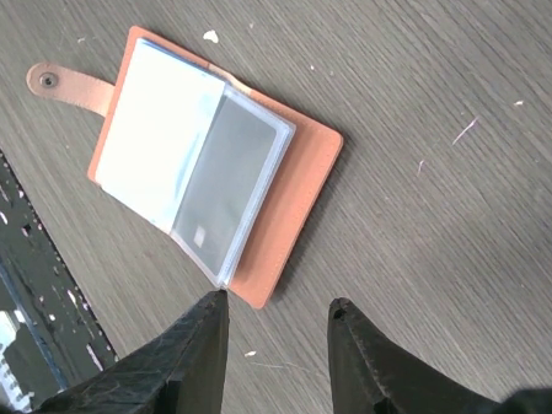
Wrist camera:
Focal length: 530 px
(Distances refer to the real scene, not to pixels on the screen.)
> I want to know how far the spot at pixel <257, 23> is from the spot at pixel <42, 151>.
about 191 mm
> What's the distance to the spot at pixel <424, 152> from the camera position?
about 255 mm
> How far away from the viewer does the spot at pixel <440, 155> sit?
about 251 mm
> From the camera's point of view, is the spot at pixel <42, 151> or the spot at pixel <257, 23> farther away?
the spot at pixel <42, 151>
